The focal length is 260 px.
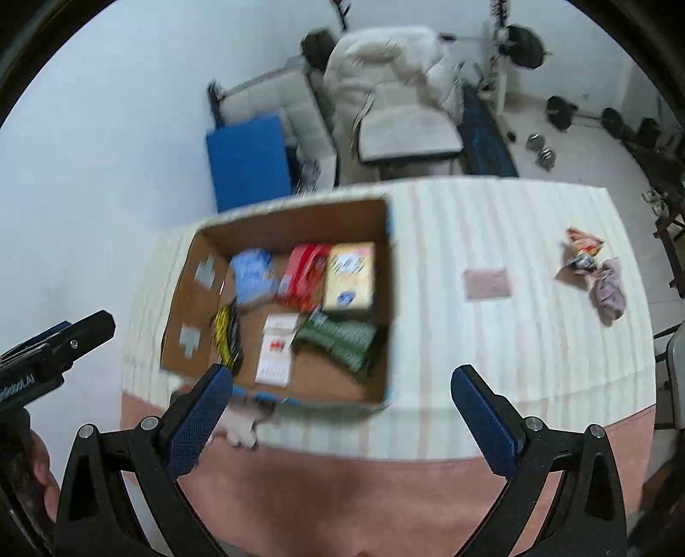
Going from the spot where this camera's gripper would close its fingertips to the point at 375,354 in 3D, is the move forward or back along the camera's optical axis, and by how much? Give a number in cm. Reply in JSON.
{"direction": "forward", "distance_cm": 21.5}

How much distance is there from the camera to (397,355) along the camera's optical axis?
0.357m

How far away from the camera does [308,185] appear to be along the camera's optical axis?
0.948 meters

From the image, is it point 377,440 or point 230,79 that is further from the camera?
point 230,79

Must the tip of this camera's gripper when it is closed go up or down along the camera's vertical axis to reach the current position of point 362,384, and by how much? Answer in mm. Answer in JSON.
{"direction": "down", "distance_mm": 91}

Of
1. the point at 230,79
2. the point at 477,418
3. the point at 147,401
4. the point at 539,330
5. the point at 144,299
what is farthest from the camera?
the point at 230,79

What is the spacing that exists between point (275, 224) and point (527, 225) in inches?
17.05

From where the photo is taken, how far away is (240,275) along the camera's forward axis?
416mm

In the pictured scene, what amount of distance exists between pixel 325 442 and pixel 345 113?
4.284ft

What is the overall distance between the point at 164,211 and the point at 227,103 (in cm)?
51.3

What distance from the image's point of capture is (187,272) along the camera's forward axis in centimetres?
39.6

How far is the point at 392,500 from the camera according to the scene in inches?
10.92

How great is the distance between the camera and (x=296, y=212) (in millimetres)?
373

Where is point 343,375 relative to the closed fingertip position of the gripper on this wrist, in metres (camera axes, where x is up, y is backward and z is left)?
(-0.082, -0.227, -0.002)

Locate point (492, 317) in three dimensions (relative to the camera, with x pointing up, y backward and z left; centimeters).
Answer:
(-4.0, -33.8, -22.1)

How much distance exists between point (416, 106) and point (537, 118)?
1371 mm

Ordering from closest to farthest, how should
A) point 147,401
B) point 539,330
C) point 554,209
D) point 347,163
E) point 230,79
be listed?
point 539,330 < point 554,209 < point 147,401 < point 230,79 < point 347,163

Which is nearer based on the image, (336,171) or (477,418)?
(477,418)

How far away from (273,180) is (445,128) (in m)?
0.752

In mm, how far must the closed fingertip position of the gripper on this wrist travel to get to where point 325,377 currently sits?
250

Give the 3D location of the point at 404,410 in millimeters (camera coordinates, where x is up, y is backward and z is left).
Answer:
(-164, -326, -86)

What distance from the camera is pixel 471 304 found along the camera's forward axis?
35.4 centimetres

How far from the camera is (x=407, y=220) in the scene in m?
0.431

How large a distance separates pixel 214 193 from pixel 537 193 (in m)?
1.018

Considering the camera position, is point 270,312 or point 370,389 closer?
point 370,389

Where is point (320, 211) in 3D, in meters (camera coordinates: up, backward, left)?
(0.112, -0.368, 0.029)

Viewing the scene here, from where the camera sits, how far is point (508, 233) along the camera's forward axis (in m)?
0.375
